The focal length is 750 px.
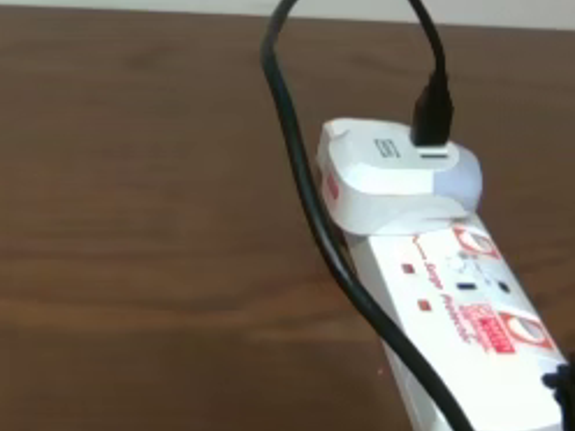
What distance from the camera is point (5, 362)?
0.295 metres

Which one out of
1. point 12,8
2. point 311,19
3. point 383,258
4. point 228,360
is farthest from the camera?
point 311,19

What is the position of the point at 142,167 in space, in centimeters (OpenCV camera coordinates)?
(-8.1, -2.6, 41.3)

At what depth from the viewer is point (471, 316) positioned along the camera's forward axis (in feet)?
1.056

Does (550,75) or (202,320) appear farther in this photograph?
(550,75)

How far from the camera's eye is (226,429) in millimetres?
289

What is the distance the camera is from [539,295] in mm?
384

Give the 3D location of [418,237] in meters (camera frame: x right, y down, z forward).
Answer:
(0.058, 0.009, 0.358)

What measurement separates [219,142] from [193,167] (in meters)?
0.031

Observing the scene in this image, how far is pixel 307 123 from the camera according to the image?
1.578 ft

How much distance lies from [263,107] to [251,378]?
217 millimetres

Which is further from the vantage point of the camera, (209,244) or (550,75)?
(550,75)

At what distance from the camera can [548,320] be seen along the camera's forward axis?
37.0 centimetres

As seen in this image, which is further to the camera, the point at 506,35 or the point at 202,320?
the point at 506,35

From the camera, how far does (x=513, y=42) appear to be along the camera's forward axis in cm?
63.1

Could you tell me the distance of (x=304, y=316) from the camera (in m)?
0.342

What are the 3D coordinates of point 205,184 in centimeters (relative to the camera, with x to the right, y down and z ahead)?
(-4.6, -1.7, 40.9)

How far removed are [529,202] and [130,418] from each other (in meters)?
0.266

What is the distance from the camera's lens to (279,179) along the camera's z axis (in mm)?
419

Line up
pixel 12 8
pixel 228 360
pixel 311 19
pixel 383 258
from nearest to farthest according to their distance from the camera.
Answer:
pixel 228 360 < pixel 383 258 < pixel 12 8 < pixel 311 19

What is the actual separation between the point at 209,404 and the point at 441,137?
15.9 centimetres

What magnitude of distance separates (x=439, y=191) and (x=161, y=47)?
264 mm

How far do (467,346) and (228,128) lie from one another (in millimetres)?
207
